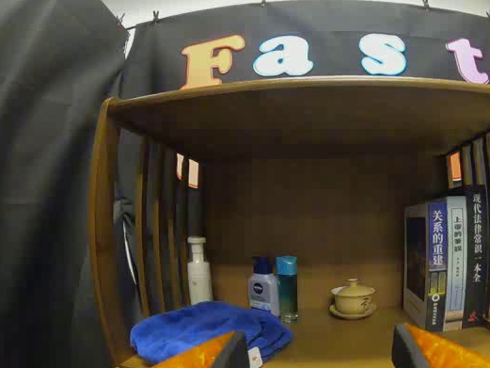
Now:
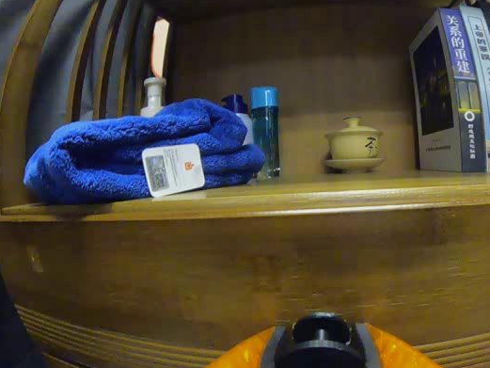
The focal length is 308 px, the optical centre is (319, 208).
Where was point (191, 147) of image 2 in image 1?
[254, 349]
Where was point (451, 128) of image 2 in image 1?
[422, 301]
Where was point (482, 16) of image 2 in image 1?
[464, 205]
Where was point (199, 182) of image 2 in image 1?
[260, 364]
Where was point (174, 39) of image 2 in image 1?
[204, 179]
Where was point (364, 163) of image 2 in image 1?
[359, 316]
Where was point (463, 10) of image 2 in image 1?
[449, 202]
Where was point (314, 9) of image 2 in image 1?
[327, 161]
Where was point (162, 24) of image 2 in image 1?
[194, 167]
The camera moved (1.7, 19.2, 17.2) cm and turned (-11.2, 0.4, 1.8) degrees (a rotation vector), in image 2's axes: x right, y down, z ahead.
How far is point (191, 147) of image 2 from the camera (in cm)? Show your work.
Same point in image 1: (254, 349)
Lens distortion: too large to triangulate
Depth by eye ≈ 21.8 cm
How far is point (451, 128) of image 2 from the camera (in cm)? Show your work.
Same point in image 1: (422, 301)
Lens distortion: too large to triangulate
Depth by eye ≈ 34.2 cm
